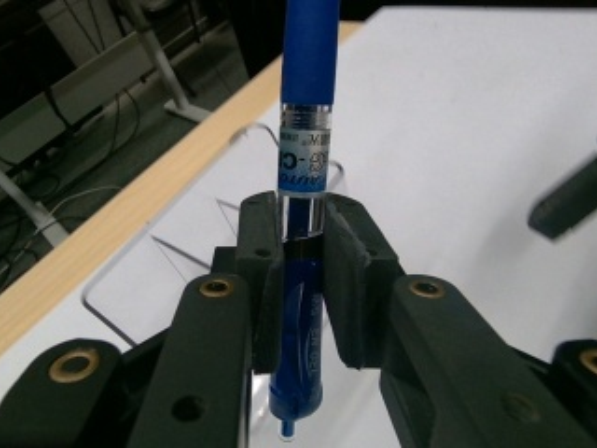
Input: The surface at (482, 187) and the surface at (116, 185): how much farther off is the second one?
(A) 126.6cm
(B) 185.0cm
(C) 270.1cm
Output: A
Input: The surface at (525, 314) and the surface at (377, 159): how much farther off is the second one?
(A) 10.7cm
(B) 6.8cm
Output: A
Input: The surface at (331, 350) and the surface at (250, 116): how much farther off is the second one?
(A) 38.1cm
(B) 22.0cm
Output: B
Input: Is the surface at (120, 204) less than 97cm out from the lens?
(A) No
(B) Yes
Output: B
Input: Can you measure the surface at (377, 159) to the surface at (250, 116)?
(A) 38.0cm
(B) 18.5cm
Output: B
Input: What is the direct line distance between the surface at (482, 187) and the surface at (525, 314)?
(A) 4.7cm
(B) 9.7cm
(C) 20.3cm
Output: B
